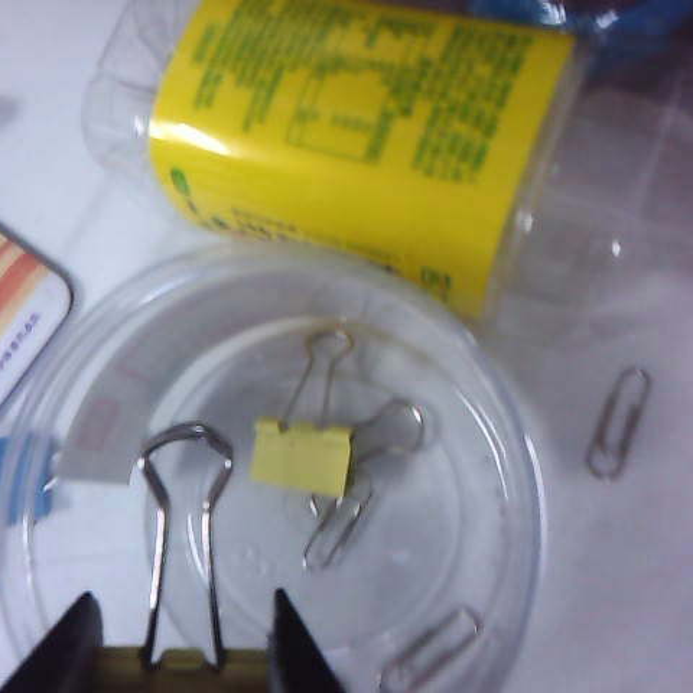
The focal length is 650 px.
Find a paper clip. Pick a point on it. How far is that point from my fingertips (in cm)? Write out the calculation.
Where the fingertips would meet: pixel (189, 600), depth ≈ 9.6 cm
Paper clip: pixel (607, 455), depth ≈ 15.9 cm
Ahead = object depth - fingertip depth = 15.9 - 9.6 = 6.3 cm
Right of the fingertips ≈ 9.4 cm
Down from the fingertips ≈ -1.0 cm
Straight-line distance = √(ahead² + right² + down²) = √(6.3² + 9.4² + (-1.0)²) = 11.4 cm
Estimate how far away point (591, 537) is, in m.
0.155
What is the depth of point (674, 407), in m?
0.157
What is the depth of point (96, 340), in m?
0.204
